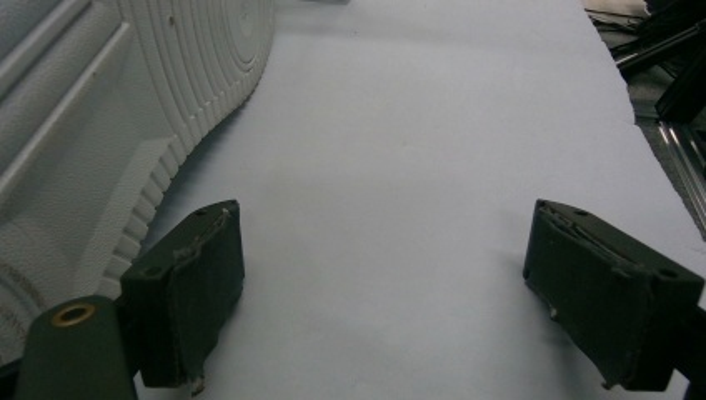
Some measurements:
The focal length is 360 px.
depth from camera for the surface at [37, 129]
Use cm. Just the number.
6.6

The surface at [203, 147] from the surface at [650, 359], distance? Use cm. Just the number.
14.0

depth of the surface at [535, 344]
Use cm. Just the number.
8.6

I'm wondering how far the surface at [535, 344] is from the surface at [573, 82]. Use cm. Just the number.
12.7

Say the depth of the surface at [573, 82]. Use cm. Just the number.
16.1

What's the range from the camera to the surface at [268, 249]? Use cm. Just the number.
10.9

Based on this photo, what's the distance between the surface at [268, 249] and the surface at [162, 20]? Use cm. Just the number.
6.9

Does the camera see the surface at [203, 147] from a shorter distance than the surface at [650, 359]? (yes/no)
no

